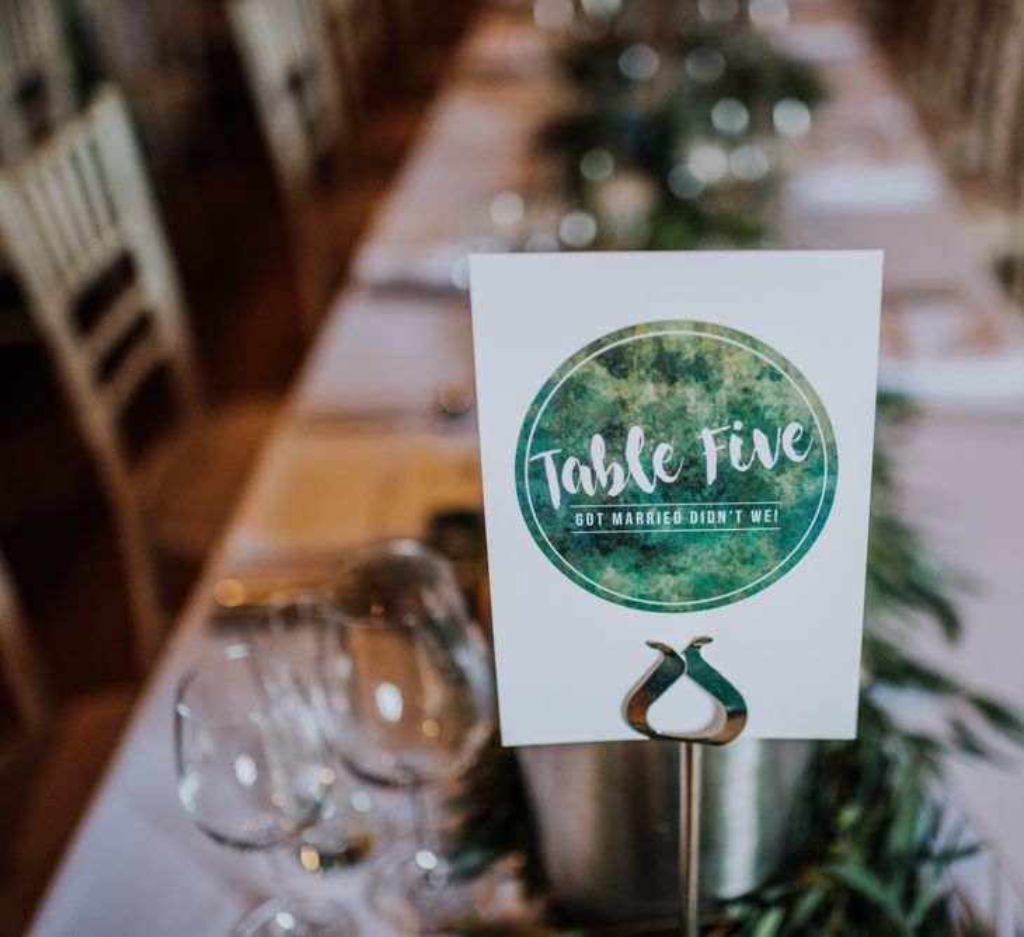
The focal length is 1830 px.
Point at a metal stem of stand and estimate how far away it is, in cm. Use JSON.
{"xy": [689, 836], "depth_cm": 82.9}
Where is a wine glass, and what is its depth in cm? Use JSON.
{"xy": [407, 706], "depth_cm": 98.3}
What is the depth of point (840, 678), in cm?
79.3
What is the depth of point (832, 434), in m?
0.763
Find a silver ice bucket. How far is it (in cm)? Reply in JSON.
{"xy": [643, 819], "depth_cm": 90.2}
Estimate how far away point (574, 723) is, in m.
0.806
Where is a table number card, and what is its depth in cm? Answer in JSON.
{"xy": [678, 483], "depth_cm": 77.4}
